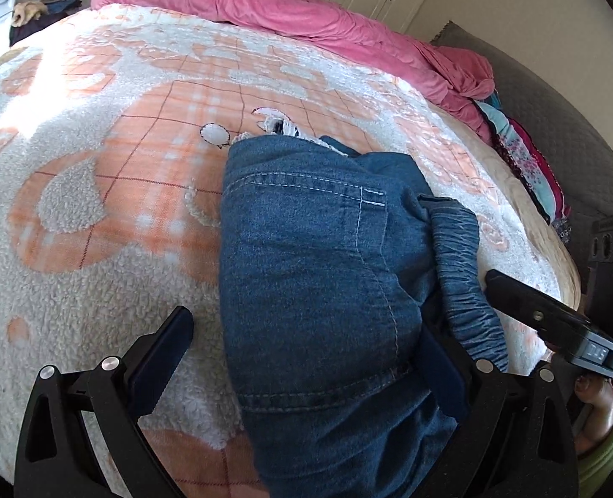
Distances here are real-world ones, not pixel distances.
the spot at pixel (507, 141) to the spot at pixel (269, 217) dist	121.9 centimeters.
3D distance between the spot at pixel (266, 420) and the spot at pixel (202, 281)	7.3 centimeters.
distance camera to the spot at pixel (202, 281)	11.9 centimeters.
camera-to-spot at pixel (298, 63) distance	37.8 centimeters.
Distance (the spot at pixel (298, 63), the spot at pixel (211, 277))	42.9 centimeters.
range to the spot at pixel (266, 420)	7.3 centimeters.
the spot at pixel (211, 277) range from camera	12.2 centimeters.
range to the spot at pixel (338, 232)	11.0 centimeters.
